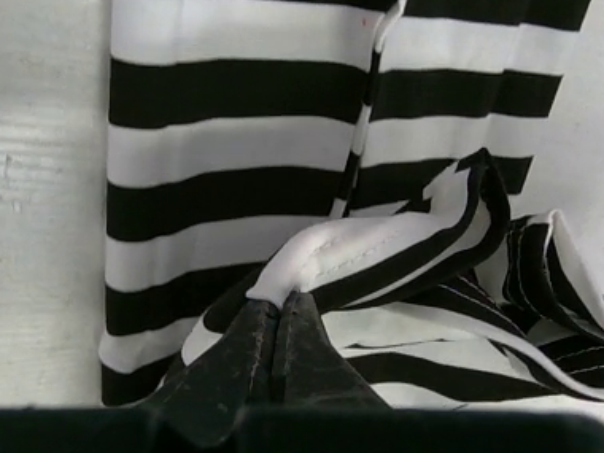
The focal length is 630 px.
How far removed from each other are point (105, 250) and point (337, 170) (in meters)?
0.09

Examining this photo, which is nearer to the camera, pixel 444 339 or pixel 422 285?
pixel 422 285

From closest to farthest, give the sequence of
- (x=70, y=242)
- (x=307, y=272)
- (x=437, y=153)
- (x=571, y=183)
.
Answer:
1. (x=307, y=272)
2. (x=70, y=242)
3. (x=437, y=153)
4. (x=571, y=183)

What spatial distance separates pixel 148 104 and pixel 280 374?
4.52 inches

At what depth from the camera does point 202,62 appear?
0.19 metres

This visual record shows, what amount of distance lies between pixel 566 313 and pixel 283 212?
0.346 feet

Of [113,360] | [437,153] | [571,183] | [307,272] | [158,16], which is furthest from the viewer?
[571,183]

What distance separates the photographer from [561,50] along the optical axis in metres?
0.26

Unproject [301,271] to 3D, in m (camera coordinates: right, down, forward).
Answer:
(0.000, 0.010, 0.144)

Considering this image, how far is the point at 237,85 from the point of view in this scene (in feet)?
0.66

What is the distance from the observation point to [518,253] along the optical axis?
0.19 m

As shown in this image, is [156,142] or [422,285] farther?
[156,142]

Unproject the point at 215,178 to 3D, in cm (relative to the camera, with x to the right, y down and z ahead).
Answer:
(-3.0, -1.6, 21.5)

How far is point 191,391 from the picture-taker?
0.09m

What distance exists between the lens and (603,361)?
18.9cm

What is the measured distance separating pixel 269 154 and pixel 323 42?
43 mm

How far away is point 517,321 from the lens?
0.655ft

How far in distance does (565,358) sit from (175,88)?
0.472 feet

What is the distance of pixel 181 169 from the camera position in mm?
203

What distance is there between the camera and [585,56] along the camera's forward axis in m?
0.29

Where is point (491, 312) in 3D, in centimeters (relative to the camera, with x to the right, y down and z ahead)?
(5.6, 2.5, 18.2)

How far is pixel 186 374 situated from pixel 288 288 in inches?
1.98

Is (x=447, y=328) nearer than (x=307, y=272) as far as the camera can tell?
No
